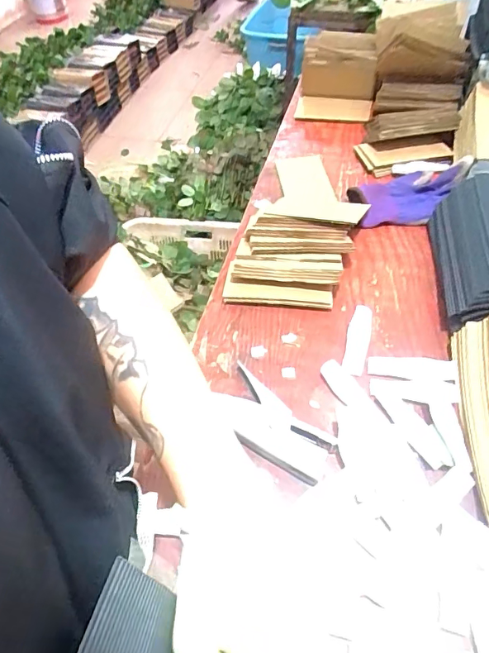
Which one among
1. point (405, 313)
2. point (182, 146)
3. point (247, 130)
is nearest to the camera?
point (405, 313)

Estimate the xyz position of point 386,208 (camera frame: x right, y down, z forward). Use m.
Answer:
(0.220, -0.183, 0.716)

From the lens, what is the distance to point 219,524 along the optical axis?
431 millimetres

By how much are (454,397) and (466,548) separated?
0.153 metres

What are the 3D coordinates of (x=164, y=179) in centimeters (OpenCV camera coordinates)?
(-38.3, -70.4, 215.5)

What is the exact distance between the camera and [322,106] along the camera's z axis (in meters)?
0.926

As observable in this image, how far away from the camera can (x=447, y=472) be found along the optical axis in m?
0.460

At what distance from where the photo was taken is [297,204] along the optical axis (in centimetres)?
71.6

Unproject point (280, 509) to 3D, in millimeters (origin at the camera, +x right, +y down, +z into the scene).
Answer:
(33, 170, 439)

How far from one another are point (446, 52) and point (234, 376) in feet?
2.466

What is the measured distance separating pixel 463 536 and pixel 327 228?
404 mm

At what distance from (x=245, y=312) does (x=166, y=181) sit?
1.711 metres

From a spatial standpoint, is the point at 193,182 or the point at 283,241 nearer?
the point at 283,241

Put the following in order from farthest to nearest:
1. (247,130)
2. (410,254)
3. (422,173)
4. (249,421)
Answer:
(247,130), (422,173), (410,254), (249,421)

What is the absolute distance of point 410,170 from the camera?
2.544 ft

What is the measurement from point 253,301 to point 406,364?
20.3 cm

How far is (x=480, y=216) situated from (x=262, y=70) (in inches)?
66.33

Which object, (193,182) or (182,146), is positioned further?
(182,146)

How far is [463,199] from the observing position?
2.141ft

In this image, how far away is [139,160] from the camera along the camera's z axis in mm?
2364

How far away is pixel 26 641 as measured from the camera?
0.622ft

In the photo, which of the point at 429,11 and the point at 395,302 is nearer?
the point at 395,302

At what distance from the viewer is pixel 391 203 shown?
722 mm
